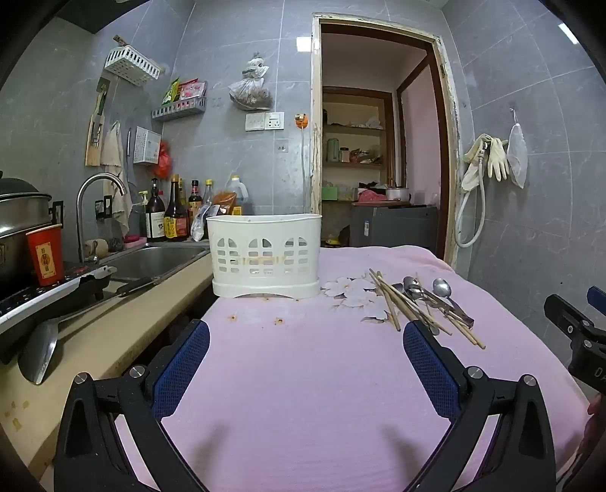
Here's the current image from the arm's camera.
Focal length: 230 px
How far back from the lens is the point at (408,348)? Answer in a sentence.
The point at (408,348) has a depth from the camera of 100 mm.

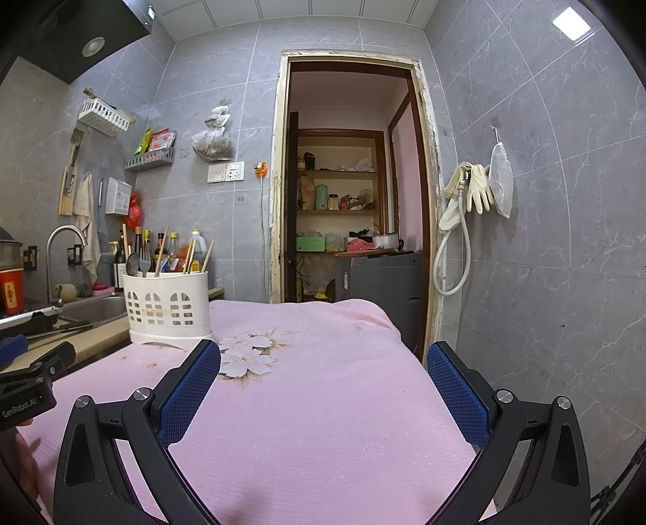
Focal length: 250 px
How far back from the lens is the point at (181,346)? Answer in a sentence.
The point at (181,346) has a depth from the camera of 352 mm.

